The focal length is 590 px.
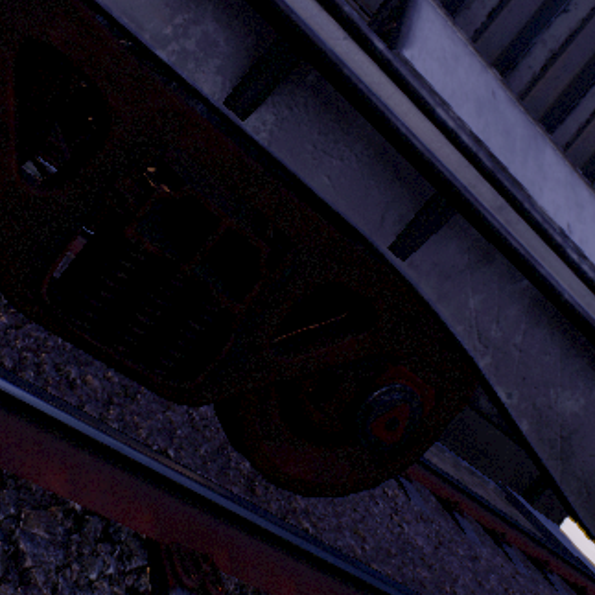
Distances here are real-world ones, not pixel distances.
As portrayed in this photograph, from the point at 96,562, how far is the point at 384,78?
1.47 metres

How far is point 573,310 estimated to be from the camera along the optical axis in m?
2.10

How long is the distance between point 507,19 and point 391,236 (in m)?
0.76

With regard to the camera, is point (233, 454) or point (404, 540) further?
point (404, 540)

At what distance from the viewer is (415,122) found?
1.57 metres

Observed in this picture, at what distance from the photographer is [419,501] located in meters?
5.19

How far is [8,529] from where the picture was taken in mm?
1485

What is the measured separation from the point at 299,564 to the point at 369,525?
5.17 feet

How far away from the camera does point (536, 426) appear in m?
2.51

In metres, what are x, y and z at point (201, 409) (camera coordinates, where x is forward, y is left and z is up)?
(3.16, 0.51, -0.55)

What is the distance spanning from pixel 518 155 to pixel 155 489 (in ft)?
4.79

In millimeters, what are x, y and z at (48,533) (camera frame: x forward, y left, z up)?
(1585, 656, -603)

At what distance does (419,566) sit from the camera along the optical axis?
3807 millimetres

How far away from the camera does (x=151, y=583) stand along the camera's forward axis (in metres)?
1.77

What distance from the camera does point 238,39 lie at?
1.39 m

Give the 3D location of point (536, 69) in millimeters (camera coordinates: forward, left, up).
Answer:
(1915, -740, 730)

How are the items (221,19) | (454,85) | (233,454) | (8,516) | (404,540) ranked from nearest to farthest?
(221,19)
(8,516)
(454,85)
(233,454)
(404,540)

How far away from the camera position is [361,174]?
1.72m

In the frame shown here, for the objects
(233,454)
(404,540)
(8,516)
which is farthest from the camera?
(404,540)

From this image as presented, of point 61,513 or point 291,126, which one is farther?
point 61,513

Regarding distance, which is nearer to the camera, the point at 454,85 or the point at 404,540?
the point at 454,85

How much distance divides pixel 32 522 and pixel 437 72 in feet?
5.21

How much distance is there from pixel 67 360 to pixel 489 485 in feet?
30.9
